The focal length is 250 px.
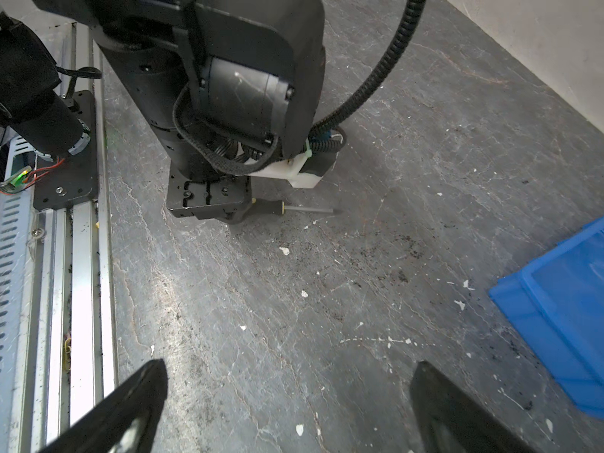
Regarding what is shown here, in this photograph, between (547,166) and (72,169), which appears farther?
(547,166)

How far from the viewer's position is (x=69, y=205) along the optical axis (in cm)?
30.5

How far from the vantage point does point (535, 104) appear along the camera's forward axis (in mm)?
422

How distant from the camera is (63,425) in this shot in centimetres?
21.6

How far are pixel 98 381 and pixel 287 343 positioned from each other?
18.0cm

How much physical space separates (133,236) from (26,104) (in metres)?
0.172

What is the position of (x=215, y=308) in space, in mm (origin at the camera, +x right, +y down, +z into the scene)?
(-93, 81, 265)

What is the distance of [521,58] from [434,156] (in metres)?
0.307

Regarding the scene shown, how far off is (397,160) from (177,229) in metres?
0.304

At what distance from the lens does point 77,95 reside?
0.378 meters

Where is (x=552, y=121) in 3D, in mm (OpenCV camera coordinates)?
(383, -151, 406)

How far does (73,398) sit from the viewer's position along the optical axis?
8.84 inches

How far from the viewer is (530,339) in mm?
259

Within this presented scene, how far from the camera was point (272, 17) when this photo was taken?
97 millimetres

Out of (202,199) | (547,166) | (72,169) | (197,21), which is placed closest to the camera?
(197,21)

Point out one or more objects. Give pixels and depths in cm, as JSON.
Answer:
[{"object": "screwdriver", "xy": [287, 208], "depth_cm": 31.9}, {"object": "blue bin", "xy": [538, 333], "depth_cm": 24.8}, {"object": "floor", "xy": [283, 251], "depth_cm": 29.6}]

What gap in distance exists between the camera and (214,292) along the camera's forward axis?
27.2 centimetres

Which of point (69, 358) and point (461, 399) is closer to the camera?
point (461, 399)
